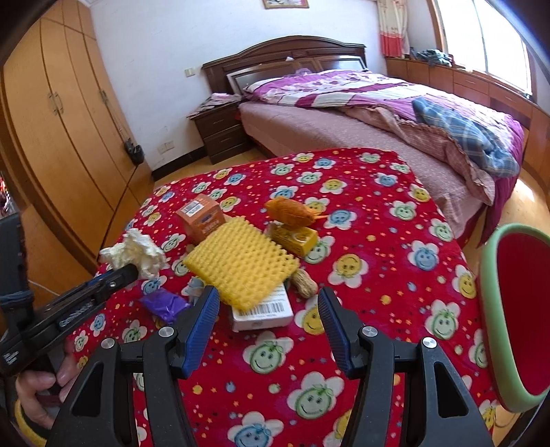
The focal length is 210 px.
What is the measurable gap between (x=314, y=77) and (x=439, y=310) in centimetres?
212.6

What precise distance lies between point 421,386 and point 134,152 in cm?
201.8

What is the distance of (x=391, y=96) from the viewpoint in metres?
0.917

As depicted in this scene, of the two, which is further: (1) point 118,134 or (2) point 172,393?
(1) point 118,134

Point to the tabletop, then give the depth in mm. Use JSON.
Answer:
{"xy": [378, 275], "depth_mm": 183}

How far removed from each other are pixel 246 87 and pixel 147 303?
2015 millimetres

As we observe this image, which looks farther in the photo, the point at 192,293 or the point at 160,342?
the point at 192,293

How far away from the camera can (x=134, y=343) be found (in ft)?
0.219

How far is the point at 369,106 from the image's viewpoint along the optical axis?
0.674 metres

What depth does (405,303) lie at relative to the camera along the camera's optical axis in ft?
0.509

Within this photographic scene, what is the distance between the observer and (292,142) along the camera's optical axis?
3.315 feet

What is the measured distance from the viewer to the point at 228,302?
6.24 inches

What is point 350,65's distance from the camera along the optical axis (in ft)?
6.162

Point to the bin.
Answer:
(516, 309)

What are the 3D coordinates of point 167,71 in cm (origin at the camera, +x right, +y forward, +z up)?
(-99.4, 142.3, 158.8)

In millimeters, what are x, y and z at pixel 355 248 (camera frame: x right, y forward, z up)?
(90, 211, -14)

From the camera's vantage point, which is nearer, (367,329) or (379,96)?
(367,329)

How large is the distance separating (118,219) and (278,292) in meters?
1.242

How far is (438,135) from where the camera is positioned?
0.394 m
